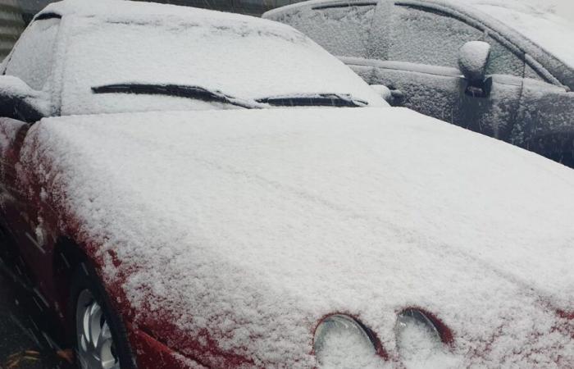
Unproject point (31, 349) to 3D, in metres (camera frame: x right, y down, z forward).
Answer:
(-1.11, 0.72, 2.17)

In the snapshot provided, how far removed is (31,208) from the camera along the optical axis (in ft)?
6.23

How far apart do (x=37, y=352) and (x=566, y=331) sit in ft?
6.63

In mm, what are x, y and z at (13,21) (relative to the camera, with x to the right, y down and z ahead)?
(-4186, -2491, 7652)

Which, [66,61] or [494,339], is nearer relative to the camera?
[494,339]

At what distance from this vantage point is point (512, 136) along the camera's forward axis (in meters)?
3.90

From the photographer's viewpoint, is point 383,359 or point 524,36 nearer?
point 383,359

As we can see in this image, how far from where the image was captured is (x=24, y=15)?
7746 mm

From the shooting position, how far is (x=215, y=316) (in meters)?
1.14

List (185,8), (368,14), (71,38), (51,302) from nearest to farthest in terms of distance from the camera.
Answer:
(51,302), (71,38), (185,8), (368,14)

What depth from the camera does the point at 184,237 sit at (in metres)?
1.28

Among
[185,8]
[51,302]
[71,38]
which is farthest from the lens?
[185,8]

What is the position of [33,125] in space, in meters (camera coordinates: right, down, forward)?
(-1.04, -0.24, 2.04)

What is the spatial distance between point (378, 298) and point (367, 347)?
0.11 m

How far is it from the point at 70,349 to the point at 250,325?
1.38 m

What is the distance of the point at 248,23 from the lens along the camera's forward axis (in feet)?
9.71

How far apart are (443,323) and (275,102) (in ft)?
5.09

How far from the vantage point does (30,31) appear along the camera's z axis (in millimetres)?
2959

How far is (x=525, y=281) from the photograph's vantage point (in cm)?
127

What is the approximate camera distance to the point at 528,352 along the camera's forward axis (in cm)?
117

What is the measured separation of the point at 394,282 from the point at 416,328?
0.11m

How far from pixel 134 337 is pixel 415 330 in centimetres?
70
